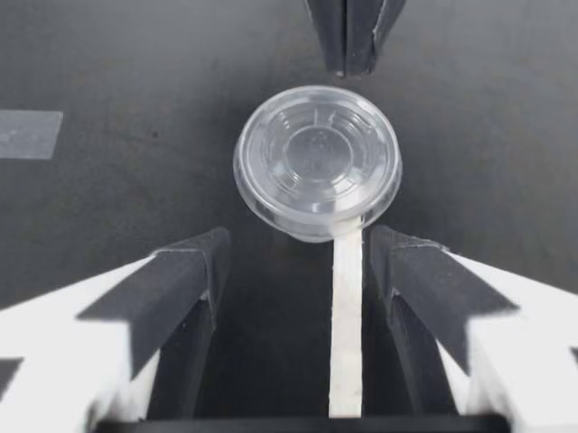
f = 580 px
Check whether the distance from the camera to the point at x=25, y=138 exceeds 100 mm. Yes.
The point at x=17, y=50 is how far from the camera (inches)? 8.3 in.
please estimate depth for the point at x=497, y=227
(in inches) 7.4 in.
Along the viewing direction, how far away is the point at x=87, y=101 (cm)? 20.4 cm.
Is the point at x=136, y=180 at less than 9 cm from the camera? No.
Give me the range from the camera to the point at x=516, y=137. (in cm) 20.1 cm.
